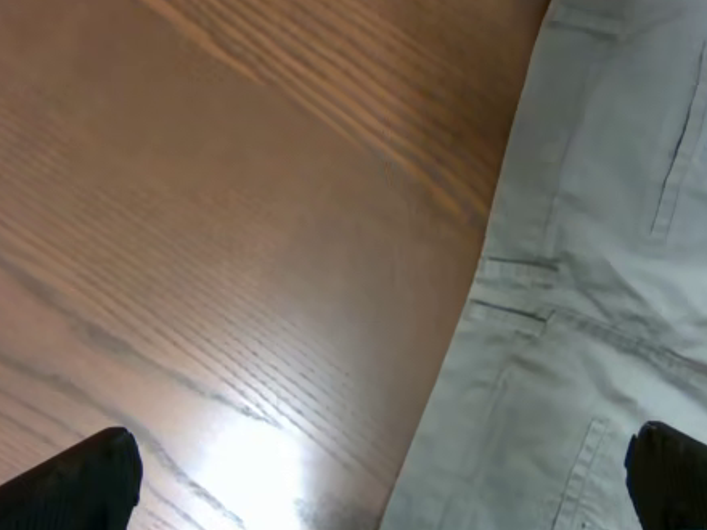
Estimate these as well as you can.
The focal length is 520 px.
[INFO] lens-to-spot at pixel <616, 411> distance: 0.339 metres
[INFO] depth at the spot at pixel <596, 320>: 0.339 metres
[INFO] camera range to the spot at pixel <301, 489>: 0.346 metres
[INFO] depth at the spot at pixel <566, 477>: 0.340 metres
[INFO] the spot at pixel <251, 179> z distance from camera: 0.347 metres
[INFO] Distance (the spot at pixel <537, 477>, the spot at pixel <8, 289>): 0.371 metres
